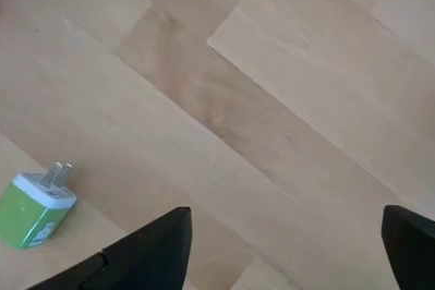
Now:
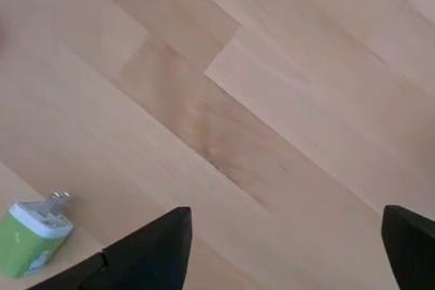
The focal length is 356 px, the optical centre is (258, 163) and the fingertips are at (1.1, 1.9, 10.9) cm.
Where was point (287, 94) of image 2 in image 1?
[291, 63]
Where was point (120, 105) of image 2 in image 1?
[122, 75]
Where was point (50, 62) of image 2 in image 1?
[50, 32]
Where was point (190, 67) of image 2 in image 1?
[192, 36]
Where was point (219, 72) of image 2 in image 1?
[222, 41]
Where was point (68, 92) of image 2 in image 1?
[69, 62]
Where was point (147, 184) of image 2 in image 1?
[151, 156]
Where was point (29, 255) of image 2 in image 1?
[35, 226]
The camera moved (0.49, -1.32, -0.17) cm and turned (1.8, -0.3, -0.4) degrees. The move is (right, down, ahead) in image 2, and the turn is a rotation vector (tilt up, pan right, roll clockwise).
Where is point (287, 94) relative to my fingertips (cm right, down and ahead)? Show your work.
Match in image 1: (291, 63)
Lens distortion: small
Corrected for the turn = (291, 63) rotated by (-1.8, 0.3, 0.4) degrees = (293, 75)
Parallax in y = 75 - 94 = -19 px
Pixels from centre = 75 - 163 = -88 px
Depth = (focal length * move down - pixels from centre * move ahead) / parallax = (356 * (-1.32) - (-88) * (-0.17)) / (-19) = (-469.92 - 14.96) / (-19) = -484.88 / (-19) = 25.5 cm
Right of the camera = (x - centre x) * depth / focal length = (287 - 258) * 25.5 / 356 = 2.1 cm
Down from the camera = (y - centre y) * depth / focal length = (94 - 163) * 25.5 / 356 = -4.9 cm
Offset = (right, down, depth) - fingertips = (2.1, -4.9, 25.5) - (1.1, 1.9, 10.9) = (1.0, -6.8, 14.6) cm
Between the fingers? no
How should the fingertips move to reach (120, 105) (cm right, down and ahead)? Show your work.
Match in image 1: (122, 75)
Lens distortion: small
Corrected for the turn = (122, 75) rotated by (-1.8, 0.3, 0.4) degrees = (126, 86)
Parallax in y = 86 - 105 = -19 px
Pixels from centre = 86 - 163 = -77 px
Depth = (focal length * move down - pixels from centre * move ahead) / parallax = (356 * (-1.32) - (-77) * (-0.17)) / (-19) = (-469.92 - 13.09) / (-19) = -483.01 / (-19) = 25.4 cm
Right of the camera = (x - centre x) * depth / focal length = (120 - 258) * 25.4 / 356 = -9.8 cm
Down from the camera = (y - centre y) * depth / focal length = (105 - 163) * 25.4 / 356 = -4.1 cm
Offset = (right, down, depth) - fingertips = (-9.8, -4.1, 25.4) - (1.1, 1.9, 10.9) = (-10.9, -6.0, 14.5) cm
Between the fingers? no
